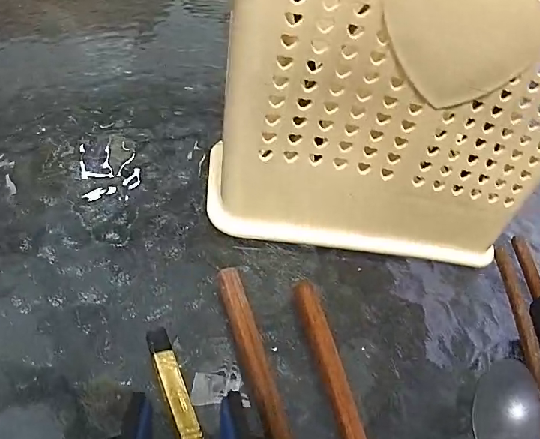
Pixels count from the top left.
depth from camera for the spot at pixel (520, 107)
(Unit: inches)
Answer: 5.6 in
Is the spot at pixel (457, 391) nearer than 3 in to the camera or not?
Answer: no
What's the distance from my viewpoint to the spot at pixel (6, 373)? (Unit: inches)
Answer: 4.8 in
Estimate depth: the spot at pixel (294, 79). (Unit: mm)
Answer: 135 mm
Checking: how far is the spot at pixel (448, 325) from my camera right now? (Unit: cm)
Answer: 17.3 cm
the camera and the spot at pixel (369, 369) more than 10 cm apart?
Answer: yes
